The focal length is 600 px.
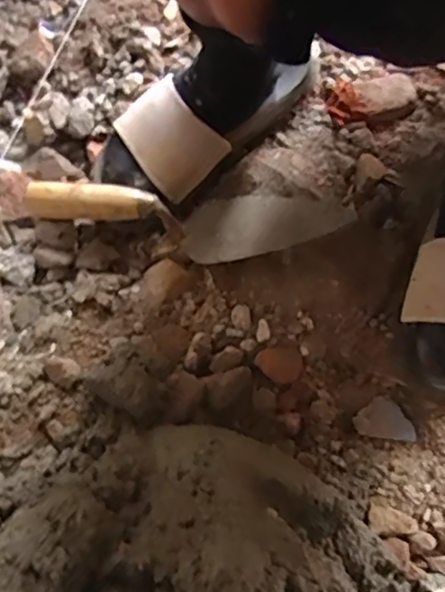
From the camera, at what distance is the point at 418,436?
535 mm

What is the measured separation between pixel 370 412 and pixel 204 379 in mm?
155

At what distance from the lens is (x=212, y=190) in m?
0.633

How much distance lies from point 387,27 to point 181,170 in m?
0.210

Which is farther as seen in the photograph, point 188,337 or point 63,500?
point 188,337

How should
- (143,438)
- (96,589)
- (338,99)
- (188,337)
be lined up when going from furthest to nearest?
1. (338,99)
2. (188,337)
3. (143,438)
4. (96,589)

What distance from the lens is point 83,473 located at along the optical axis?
1.604 ft

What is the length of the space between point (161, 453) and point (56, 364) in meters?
0.142

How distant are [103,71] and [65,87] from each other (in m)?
0.045

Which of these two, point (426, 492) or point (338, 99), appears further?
point (338, 99)

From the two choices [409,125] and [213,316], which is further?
[409,125]

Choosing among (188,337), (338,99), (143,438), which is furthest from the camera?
(338,99)

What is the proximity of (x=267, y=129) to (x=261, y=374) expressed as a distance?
10.26 inches

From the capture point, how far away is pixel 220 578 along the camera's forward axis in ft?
1.122

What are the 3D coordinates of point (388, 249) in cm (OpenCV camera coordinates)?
(16.3, -4.4, 61.2)

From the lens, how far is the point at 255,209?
0.598 meters

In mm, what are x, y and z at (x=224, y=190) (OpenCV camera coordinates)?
(1, -107, 626)

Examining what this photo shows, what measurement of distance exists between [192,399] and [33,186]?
0.252 metres

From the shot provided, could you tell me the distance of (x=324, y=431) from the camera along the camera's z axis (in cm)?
54.4

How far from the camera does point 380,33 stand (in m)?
0.520

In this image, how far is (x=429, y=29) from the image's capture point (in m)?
0.515

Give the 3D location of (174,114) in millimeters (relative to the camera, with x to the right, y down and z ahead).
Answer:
(-45, -164, 562)

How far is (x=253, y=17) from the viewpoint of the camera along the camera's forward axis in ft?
1.227
